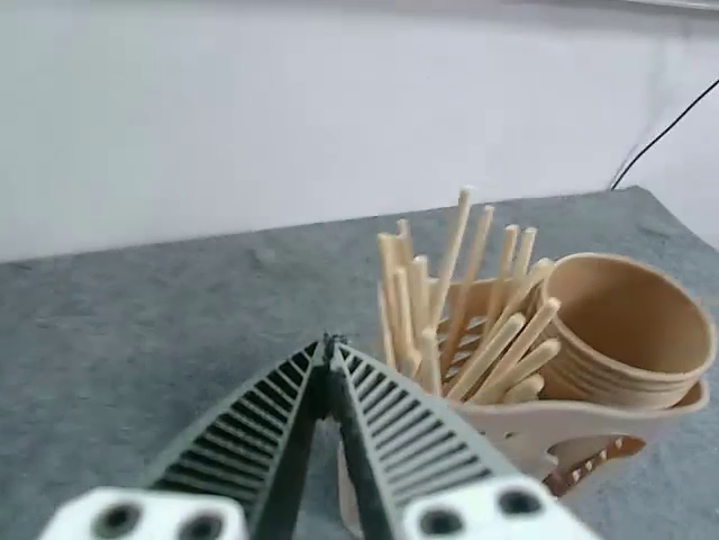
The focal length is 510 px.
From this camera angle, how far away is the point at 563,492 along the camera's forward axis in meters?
0.283

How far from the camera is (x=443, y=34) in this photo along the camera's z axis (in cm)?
44.7

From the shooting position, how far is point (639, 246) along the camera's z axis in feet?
1.912

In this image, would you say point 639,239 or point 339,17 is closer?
point 339,17

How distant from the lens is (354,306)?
453mm

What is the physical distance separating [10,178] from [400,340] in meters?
0.337

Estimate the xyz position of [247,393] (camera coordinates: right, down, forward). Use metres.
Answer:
(-0.023, 0.026, 0.105)

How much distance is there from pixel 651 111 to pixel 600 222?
150mm

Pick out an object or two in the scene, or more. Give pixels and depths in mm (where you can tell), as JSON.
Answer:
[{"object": "thin black cable", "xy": [669, 128]}, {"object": "white wall", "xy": [226, 113], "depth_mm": 418}]

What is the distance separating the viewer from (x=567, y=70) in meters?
0.529

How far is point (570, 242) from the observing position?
0.571 metres

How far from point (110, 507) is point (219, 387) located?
31.5 cm

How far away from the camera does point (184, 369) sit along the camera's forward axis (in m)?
0.381

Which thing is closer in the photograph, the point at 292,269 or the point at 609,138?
the point at 292,269

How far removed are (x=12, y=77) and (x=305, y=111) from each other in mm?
213

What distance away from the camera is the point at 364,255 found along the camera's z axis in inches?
20.01

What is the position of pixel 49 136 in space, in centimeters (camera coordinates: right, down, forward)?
(-22.8, -9.7, 37.5)

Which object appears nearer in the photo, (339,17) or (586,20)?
(339,17)
